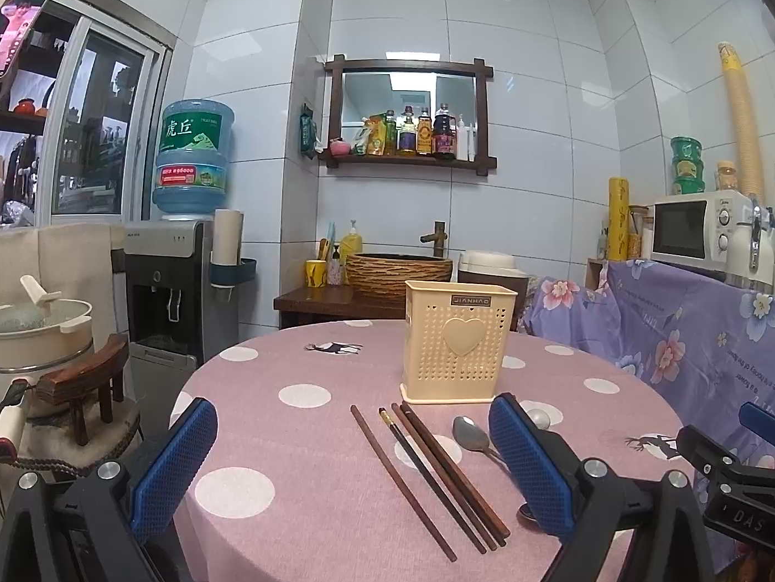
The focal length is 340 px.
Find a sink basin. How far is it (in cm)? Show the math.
Pixel: (396, 271)
Opposite edges: (396, 300), (399, 254)
Apparent size = sqrt((399 - 396)**2 + (300 - 254)**2) = 46 px
Actual size ~ 14.7 cm
Depth = focal length * actual size / apparent size = 340 * 14.7 / 46 = 108.7 cm
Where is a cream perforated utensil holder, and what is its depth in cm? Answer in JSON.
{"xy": [457, 345], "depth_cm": 41.2}
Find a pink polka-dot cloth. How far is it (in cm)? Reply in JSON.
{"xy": [308, 511], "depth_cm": 23.4}
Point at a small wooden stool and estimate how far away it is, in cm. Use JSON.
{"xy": [87, 390], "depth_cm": 37.8}
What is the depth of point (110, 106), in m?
0.83
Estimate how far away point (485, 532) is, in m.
0.20
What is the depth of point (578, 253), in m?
1.31
